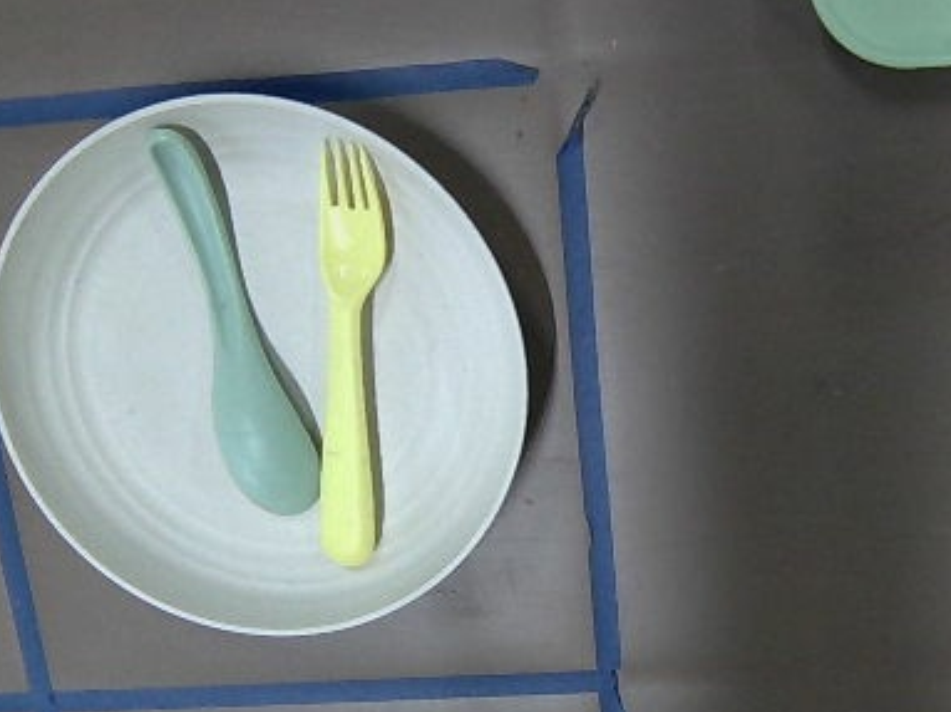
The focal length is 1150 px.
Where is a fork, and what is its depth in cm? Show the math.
Pixel: (356, 244)
Opposite edges: (353, 147), (353, 566)
Span in the image = 566 - 147 = 419 px
True span ≈ 15.8 cm
Distance from the camera = focal length · true span / span in the image = 1150 · 15.8 / 419 = 43.4 cm
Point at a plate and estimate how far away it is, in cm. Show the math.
Pixel: (98, 323)
Opposite edges: (255, 97), (255, 633)
Span in the image = 633 - 97 = 536 px
True span ≈ 20.6 cm
Distance from the camera = focal length · true span / span in the image = 1150 · 20.6 / 536 = 44.2 cm
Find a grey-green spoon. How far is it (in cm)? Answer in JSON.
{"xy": [266, 447], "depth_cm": 43.7}
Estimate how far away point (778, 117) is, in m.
0.406
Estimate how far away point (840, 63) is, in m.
0.401
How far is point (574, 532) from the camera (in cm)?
45.3
